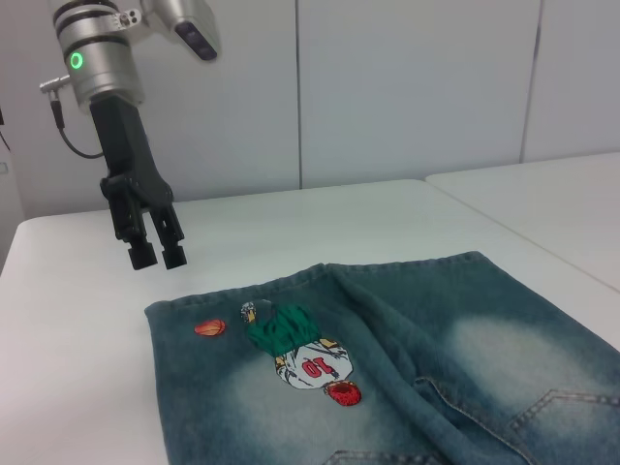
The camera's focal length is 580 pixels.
The camera sees the surface at (405,150) at a depth of 91.5 cm.
The camera sees the surface at (176,286) at a depth of 60.3 cm.
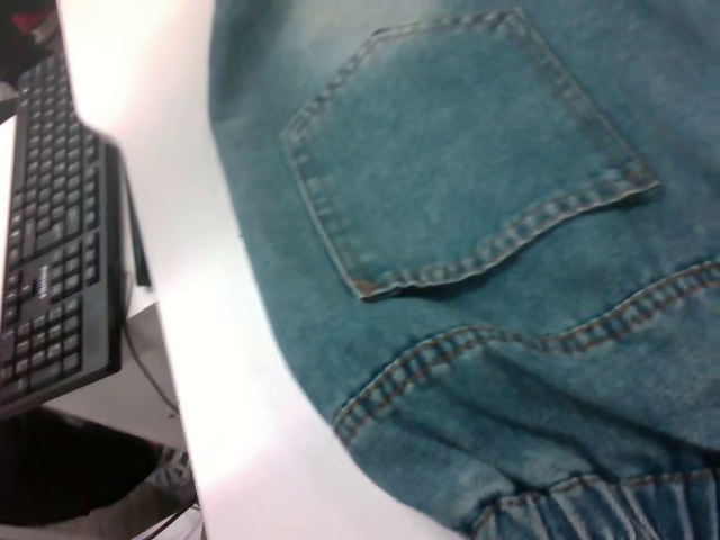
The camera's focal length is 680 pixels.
The camera sees the surface at (312,379) at a depth of 23.8 cm.
The camera sees the surface at (689,222) at a depth of 22.3 cm.
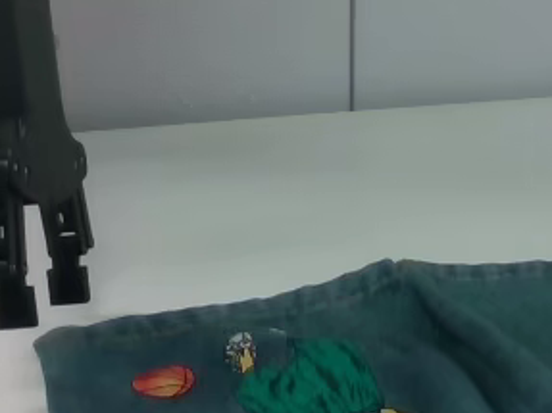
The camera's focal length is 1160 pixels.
The camera sees the surface at (427,227) at a depth of 68.2 cm.
The camera sees the surface at (502,68) at a depth of 89.9 cm.
